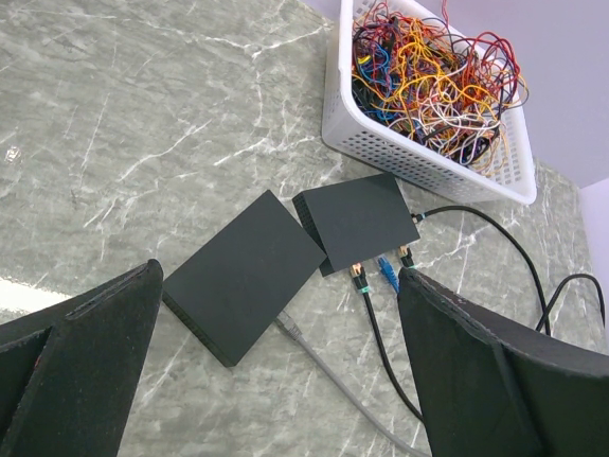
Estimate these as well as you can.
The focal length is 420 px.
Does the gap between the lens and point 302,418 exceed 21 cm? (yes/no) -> yes
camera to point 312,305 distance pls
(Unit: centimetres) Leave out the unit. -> 46.3
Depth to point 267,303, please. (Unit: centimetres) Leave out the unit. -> 40.6
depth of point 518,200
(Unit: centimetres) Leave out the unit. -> 57.2
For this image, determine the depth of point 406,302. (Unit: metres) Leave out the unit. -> 0.142
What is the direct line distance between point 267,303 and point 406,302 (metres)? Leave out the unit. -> 0.278
